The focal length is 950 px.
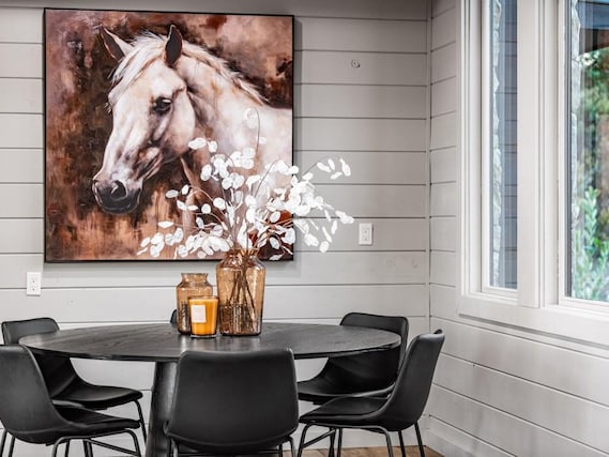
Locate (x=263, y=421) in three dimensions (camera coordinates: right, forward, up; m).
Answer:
(-0.12, 2.90, -0.59)

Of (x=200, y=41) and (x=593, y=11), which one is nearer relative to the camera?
(x=593, y=11)

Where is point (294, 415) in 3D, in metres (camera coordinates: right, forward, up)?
(-0.03, 2.96, -0.59)

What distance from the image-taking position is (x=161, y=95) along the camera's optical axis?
4.67m

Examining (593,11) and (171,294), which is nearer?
(593,11)

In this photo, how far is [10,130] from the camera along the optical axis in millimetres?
4614

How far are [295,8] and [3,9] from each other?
1.43 meters

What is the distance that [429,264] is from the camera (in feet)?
16.1

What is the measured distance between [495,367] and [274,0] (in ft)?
6.99

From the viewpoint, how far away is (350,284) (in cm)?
486

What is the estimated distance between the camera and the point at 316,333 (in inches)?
140

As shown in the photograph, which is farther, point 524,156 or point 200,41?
point 200,41

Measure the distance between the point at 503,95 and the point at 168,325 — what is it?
1.79m

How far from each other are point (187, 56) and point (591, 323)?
2408mm

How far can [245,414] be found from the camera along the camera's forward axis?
2.88 meters

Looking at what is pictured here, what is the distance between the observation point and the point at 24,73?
463 centimetres

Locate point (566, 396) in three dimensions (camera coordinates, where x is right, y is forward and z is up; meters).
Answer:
(0.98, 3.54, -0.63)

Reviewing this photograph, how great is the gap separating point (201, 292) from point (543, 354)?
1.36 metres

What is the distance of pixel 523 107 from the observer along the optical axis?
3835 mm

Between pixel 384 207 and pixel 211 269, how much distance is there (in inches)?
37.2

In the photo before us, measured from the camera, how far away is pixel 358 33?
4872mm
